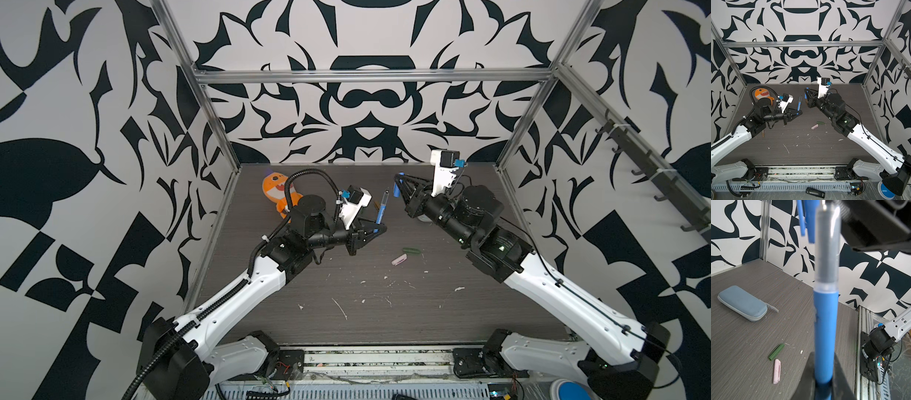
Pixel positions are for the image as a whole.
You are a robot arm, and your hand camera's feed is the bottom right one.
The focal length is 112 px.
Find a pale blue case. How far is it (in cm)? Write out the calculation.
Location: (742, 303)
Edges: (722, 291), (764, 315)
Size in the image = √((764 - 722)² + (315 - 291)²) = 48 px
True size ≈ 17.8 cm
Distance from the camera = focal length × true size / size in the image = 112 × 17.8 / 48 = 41.5 cm
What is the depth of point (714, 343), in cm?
32.5
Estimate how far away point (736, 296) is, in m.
0.421
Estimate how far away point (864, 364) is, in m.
0.440
